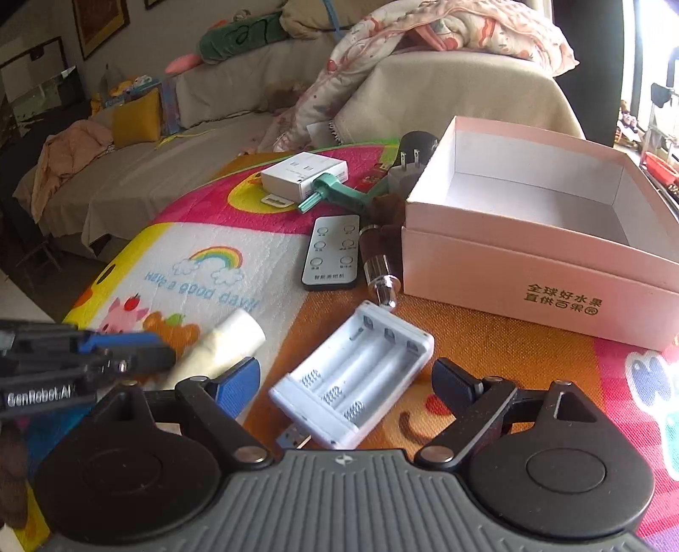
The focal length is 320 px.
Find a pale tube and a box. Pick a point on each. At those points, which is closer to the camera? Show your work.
Pale tube: at (237, 338), depth ≈ 16.6 cm
Box: at (291, 177), depth ≈ 30.3 cm
Compare the depths: 16.6 < 30.3
Closer to the camera: pale tube
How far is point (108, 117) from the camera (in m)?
1.281
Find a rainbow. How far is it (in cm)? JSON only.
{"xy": [232, 257], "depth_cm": 25.6}
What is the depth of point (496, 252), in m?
0.152
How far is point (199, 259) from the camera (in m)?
0.257
